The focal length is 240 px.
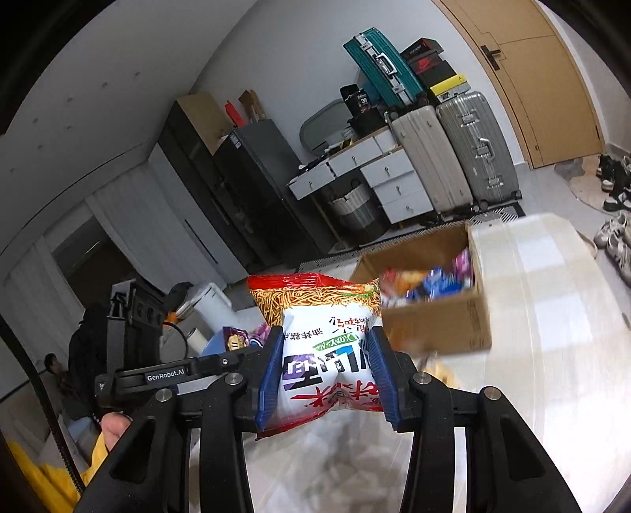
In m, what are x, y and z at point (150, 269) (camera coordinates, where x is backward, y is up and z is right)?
(-2.878, 0.069, -2.568)

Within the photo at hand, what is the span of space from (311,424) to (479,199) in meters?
1.721

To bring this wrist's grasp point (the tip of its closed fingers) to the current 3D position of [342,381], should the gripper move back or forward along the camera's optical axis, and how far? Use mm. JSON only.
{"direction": "back", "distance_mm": 31}

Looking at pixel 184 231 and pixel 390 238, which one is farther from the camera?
pixel 184 231

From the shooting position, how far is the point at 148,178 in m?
2.825

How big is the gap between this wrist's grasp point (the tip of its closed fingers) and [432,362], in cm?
22.2

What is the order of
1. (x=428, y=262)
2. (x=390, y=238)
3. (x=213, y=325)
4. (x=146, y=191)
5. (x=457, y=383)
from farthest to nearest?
(x=146, y=191)
(x=390, y=238)
(x=213, y=325)
(x=428, y=262)
(x=457, y=383)

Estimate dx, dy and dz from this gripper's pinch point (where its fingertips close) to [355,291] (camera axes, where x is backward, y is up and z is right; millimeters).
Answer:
(-5, 27, 15)

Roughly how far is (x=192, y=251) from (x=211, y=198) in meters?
1.101

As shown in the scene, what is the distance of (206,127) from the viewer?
214.2 cm

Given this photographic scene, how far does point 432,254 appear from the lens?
38.9cm

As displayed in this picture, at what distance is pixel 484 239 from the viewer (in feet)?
1.416

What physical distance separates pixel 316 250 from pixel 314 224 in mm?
256

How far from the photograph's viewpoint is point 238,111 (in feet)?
7.146

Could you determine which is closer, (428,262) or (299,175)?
(428,262)

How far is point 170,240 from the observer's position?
3.101m

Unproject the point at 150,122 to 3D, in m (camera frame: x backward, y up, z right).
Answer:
(-2.065, 1.984, -2.306)

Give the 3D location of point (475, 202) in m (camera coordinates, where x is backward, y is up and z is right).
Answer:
(-1.466, 0.522, 1.090)

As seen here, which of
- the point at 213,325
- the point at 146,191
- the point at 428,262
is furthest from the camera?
the point at 146,191

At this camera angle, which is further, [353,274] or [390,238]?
[390,238]

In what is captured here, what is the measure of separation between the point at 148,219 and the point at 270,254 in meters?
2.096

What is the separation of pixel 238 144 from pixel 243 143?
0.067 metres

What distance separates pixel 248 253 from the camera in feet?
9.899

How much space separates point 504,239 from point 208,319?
1.180m

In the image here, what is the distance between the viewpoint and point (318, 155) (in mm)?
2121

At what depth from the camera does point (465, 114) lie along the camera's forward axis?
1.087 metres

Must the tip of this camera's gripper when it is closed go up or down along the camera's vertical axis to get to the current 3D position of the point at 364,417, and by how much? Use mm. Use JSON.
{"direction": "down", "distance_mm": 157}
